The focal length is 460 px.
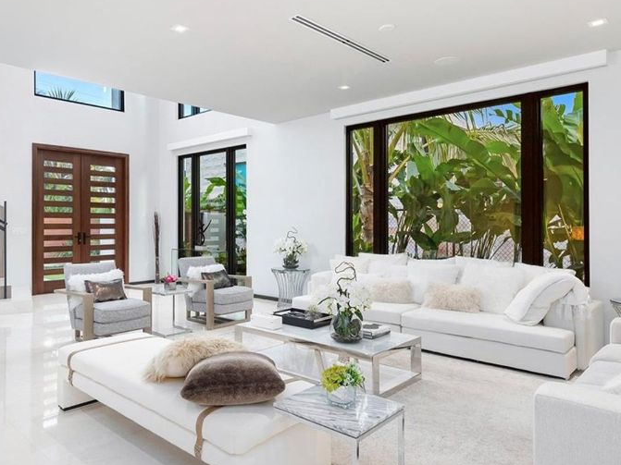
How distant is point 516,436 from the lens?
2906mm

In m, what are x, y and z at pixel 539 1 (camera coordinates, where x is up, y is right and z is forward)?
(1.69, 1.62, 3.74)

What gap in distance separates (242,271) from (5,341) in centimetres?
435

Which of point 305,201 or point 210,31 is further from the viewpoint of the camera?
point 305,201

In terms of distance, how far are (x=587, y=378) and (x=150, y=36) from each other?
3977mm

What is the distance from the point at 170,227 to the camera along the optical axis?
29.8 ft

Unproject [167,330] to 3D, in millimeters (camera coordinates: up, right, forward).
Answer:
(-1163, -1723, 5234)

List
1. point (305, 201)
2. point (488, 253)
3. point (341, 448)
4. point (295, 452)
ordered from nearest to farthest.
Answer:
point (295, 452), point (341, 448), point (488, 253), point (305, 201)

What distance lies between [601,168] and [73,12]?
5.05 metres

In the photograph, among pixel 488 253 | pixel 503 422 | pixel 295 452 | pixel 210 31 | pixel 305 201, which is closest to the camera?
pixel 295 452

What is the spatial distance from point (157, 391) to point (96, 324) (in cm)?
243

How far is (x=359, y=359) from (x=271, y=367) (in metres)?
1.67

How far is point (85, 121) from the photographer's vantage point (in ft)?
26.2

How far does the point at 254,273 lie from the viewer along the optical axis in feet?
25.9

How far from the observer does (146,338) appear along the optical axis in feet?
10.3

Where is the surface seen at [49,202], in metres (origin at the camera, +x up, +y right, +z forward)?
(0.52, -4.62, 7.50)

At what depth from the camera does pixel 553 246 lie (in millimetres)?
5390

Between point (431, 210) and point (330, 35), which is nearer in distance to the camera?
point (330, 35)

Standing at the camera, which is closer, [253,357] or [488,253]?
[253,357]

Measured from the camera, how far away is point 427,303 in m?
4.98

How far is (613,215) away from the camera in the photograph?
16.5 ft

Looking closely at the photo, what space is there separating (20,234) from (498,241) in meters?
7.14

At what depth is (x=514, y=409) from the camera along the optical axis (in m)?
3.33
